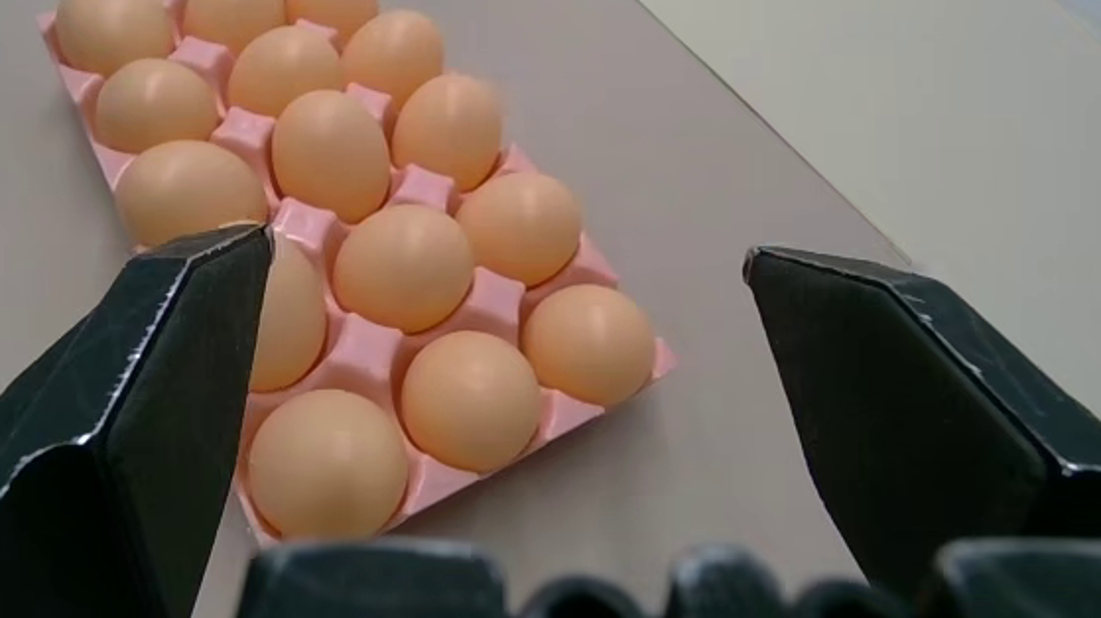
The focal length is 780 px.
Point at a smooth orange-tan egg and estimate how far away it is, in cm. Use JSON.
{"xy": [327, 469], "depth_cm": 19.0}
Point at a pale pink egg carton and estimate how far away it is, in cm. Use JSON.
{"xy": [367, 355], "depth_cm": 22.0}
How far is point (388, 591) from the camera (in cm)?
5.0
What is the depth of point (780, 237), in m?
0.34
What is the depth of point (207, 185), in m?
0.23
